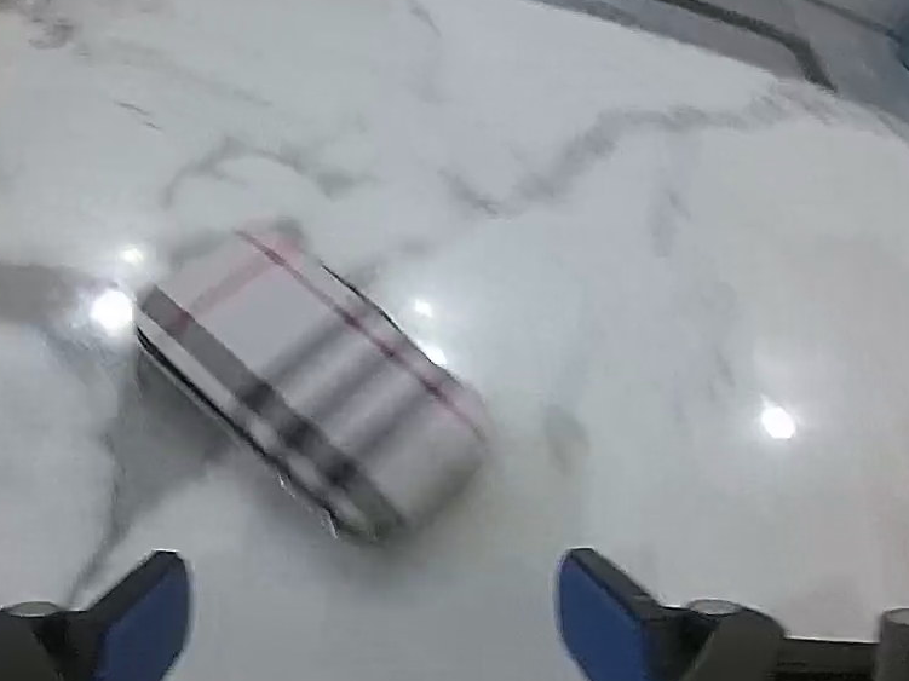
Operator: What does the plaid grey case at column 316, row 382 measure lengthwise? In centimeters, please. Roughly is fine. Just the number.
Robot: 11
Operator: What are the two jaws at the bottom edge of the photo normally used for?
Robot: Grasping and holding objects.
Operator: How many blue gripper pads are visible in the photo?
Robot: There are two blue gripper pads visible.
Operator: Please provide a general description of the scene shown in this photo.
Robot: A plaid case with rounded ends lies on a glossy white surface with grey marble-like veining. Bright spots of light are reflected in the surface, and the two blue-padded jaws of a gripper are visible along the bottom edge. The image is somewhat blurred.
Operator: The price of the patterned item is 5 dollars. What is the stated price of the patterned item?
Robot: The stated price of the patterned item is 5 dollars.
